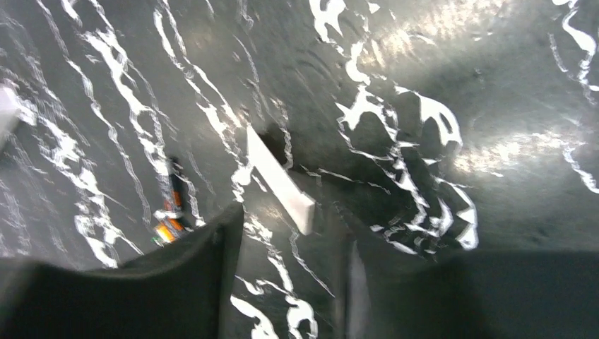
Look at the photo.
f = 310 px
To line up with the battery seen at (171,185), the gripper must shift left.
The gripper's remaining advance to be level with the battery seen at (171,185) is 5 cm.
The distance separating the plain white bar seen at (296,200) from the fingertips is 1 cm.
